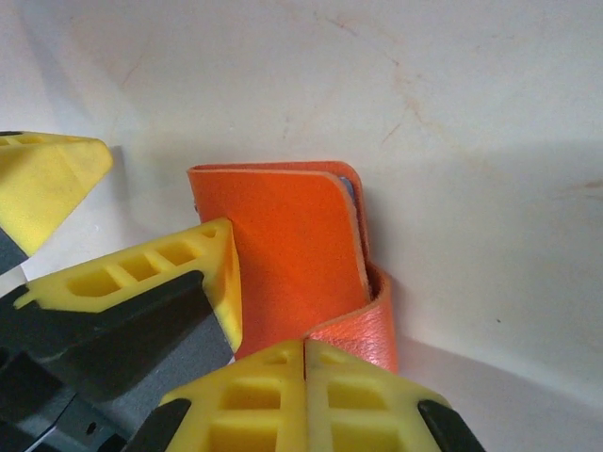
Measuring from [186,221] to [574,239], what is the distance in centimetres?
14.4

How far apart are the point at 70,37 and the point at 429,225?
19.1 centimetres

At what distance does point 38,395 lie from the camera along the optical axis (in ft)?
0.247

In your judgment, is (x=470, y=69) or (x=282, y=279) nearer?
(x=470, y=69)

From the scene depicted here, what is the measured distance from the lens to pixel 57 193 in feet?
0.565

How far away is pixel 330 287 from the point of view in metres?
0.106

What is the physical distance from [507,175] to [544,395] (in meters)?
0.055

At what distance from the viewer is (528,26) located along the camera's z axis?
0.065m

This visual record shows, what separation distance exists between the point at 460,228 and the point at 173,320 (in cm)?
7.1

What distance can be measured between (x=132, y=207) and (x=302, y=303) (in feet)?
0.430

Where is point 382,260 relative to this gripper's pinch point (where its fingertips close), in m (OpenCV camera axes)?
(0.022, -0.024, 0.011)

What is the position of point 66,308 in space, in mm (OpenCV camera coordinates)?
(-50, 18, 79)

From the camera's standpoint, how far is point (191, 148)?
0.145 meters

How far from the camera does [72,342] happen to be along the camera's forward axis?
7.1 centimetres

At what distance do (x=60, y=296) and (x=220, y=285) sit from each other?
0.037m

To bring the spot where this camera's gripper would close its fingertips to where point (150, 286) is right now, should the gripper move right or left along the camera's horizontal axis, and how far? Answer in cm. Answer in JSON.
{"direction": "left", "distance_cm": 3.7}

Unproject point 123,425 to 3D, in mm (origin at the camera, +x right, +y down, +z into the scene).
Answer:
(-43, 49, 90)

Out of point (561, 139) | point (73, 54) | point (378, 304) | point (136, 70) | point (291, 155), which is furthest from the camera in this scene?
point (73, 54)

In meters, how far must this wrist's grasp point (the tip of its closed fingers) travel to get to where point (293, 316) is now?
0.029

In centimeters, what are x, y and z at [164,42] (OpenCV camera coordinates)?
(-4.9, -6.6, 13.2)

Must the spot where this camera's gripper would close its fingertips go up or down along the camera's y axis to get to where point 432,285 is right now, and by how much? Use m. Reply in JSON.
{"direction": "up", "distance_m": 0.018}

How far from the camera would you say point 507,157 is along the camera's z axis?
7.5 centimetres

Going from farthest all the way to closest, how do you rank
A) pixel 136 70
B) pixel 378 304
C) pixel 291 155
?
pixel 136 70 > pixel 291 155 > pixel 378 304

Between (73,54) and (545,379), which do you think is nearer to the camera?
(545,379)

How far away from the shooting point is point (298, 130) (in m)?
0.107

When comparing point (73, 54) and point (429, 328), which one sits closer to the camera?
point (429, 328)

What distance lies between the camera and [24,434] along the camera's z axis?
77 millimetres
